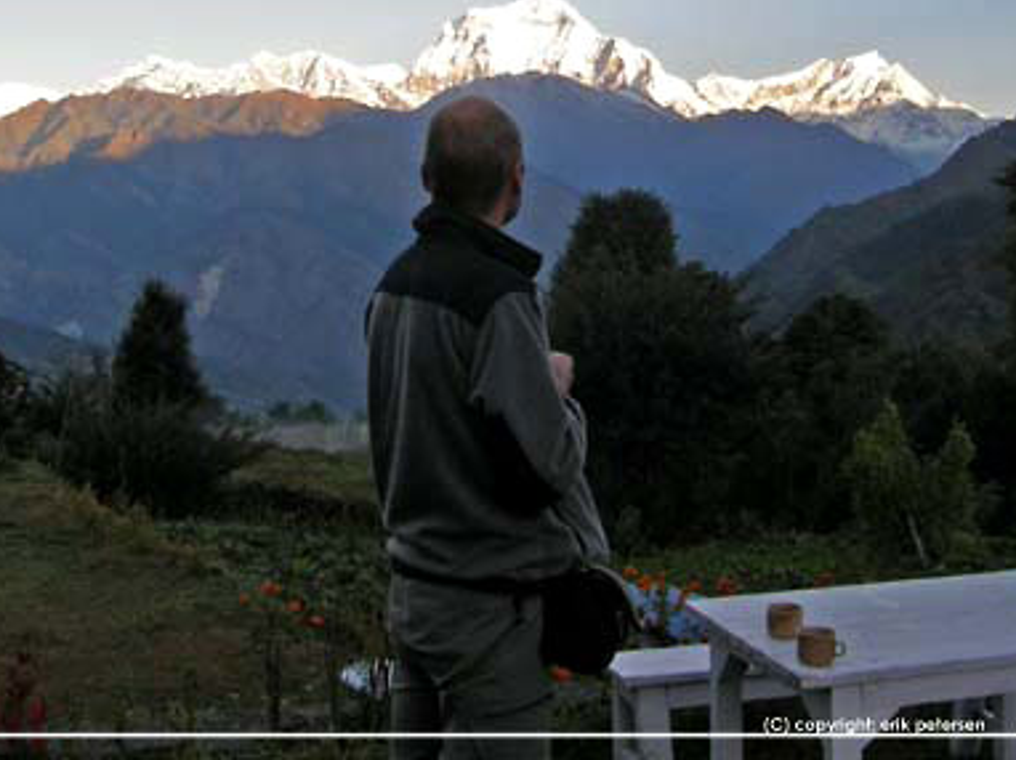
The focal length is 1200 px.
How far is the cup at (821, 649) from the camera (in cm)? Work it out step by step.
Endpoints: (796, 647), (846, 647)
Physical span ~ 10.3 cm
Apparent span = 846 - 796 = 50 px
Distance from the camera = focal length * physical span / apparent span = 1200 * 10.3 / 50 = 247.2 cm
